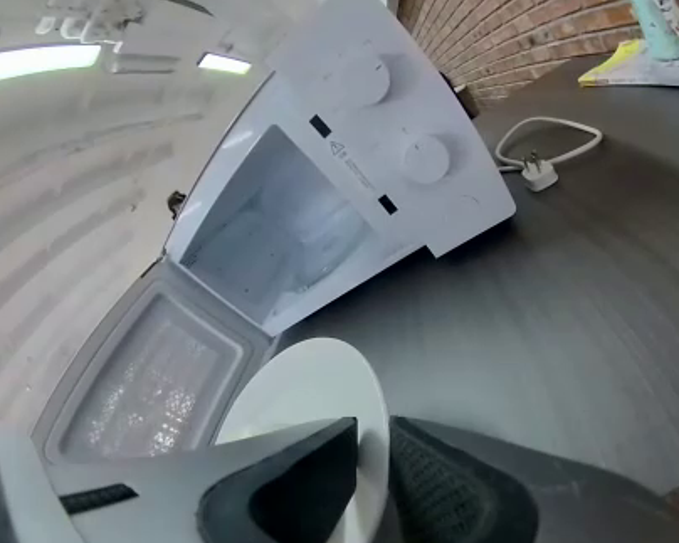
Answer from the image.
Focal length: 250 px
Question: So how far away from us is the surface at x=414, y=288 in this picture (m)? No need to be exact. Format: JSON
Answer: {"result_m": 0.27}

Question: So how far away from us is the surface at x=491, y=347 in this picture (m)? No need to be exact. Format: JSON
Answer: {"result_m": 0.16}

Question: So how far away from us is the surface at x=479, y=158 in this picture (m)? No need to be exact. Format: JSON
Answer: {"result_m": 0.18}

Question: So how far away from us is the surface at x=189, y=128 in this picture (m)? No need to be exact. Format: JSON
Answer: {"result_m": 4.03}

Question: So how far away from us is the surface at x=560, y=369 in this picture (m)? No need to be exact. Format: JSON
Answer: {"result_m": 0.11}

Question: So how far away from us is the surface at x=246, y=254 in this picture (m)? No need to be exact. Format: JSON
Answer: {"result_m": 0.50}

